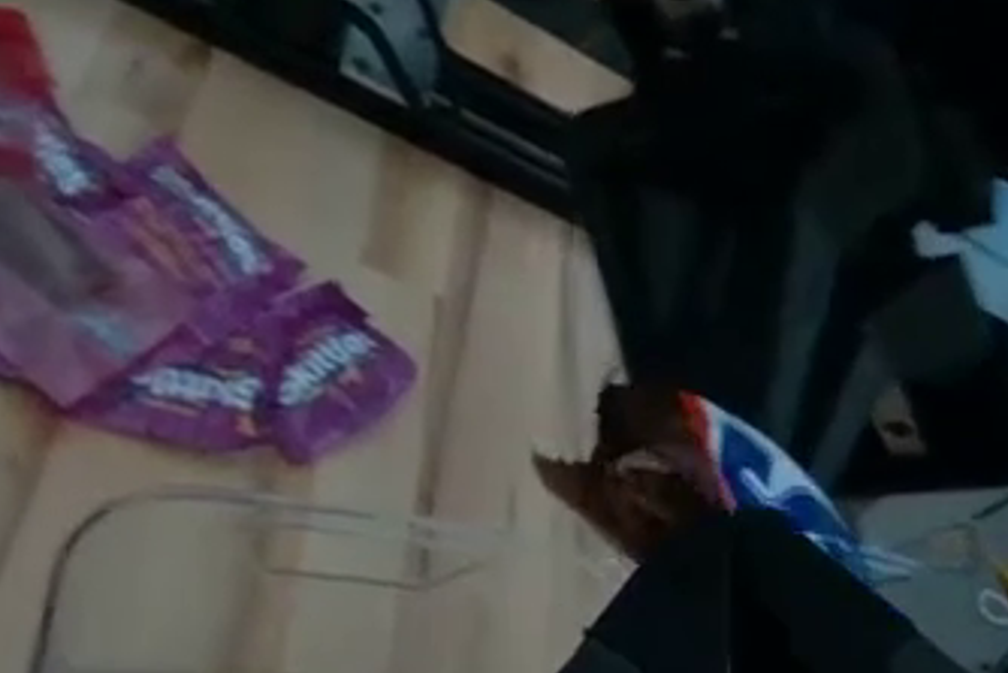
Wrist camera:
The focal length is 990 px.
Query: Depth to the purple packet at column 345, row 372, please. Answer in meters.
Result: roughly 0.420 meters
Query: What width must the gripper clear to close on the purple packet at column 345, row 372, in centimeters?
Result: roughly 6.2 centimeters
